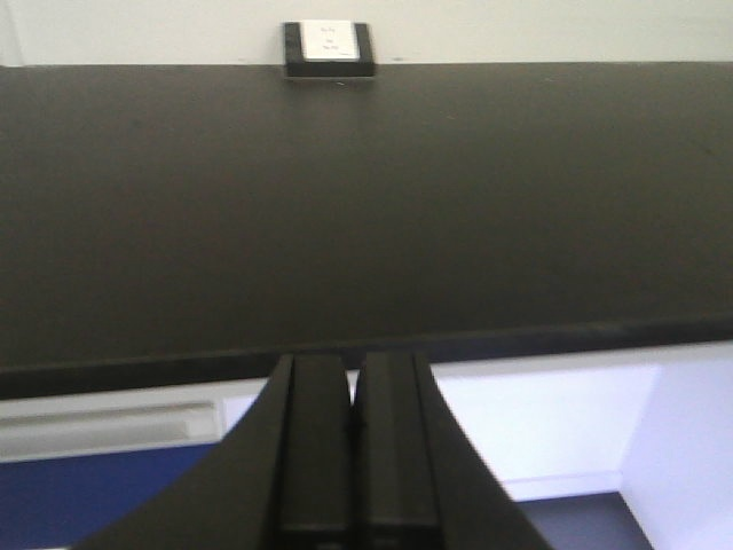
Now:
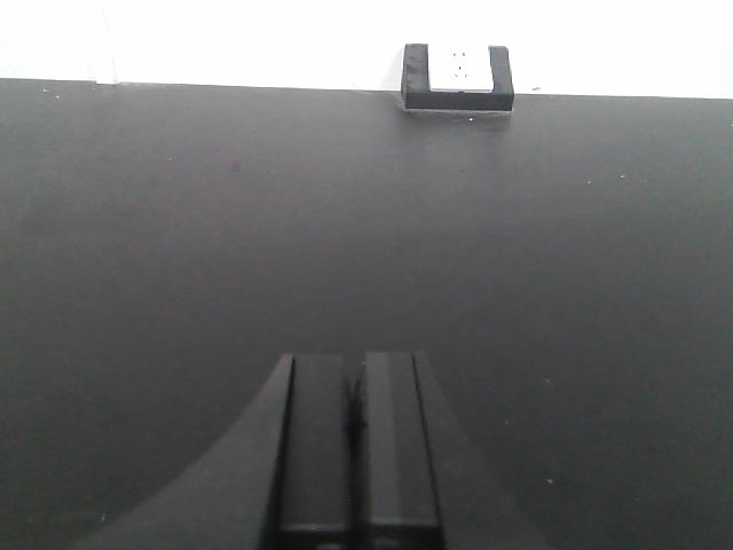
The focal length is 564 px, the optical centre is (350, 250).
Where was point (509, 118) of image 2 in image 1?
[374, 82]
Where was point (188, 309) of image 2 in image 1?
[104, 216]
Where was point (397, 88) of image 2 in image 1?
[278, 62]
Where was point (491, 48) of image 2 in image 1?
[355, 25]
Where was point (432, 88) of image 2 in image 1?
[308, 59]
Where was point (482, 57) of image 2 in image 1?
[348, 32]
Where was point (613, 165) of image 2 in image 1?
[448, 111]
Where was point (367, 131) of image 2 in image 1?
[252, 95]
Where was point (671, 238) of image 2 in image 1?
[478, 154]
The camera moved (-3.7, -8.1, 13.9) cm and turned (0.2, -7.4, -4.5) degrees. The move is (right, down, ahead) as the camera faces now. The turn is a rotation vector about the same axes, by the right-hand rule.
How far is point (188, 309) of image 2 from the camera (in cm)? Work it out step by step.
Same point in image 1: (104, 216)
Lens distortion: small
With the camera's turn undone = (104, 216) rotated by (-0.2, 7.4, 4.5) degrees = (190, 204)
Shift in y = 204 - 309 = -105 px
Pixels from centre = 204 - 250 = -46 px
Depth = (focal length * move down - pixels from centre * move ahead) / shift = (564 * (-8.1) - (-46) * 13.9) / (-105) = (-4568.4 - (-639.4)) / (-105) = -3929 / (-105) = 37.4 cm
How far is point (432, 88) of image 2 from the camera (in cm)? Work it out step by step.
Same point in image 1: (308, 59)
Lens distortion: small
With the camera's turn undone = (308, 59) rotated by (-0.2, 7.4, 4.5) degrees = (396, 61)
Shift in x = 396 - 432 = -36 px
Pixels from centre = 396 - 350 = 46 px
Depth = (focal length * move right - pixels from centre * move ahead) / shift = (564 * (-3.7) - 46 * 13.9) / (-36) = (-2086.8 - 639.4) / (-36) = -2726.2 / (-36) = 75.7 cm
